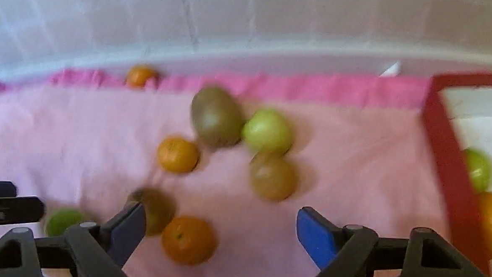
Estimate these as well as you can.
Query: Can you tell whether the orange at (189, 239) is broader than 0.02 m? (Y/N)
Result: Y
Query: Let me check the distance from the red box at (444, 156) to the kiwi at (154, 209).
Result: 0.263 m
Query: Tell me the distance between the camera and the orange at (189, 239).
Result: 0.241 m
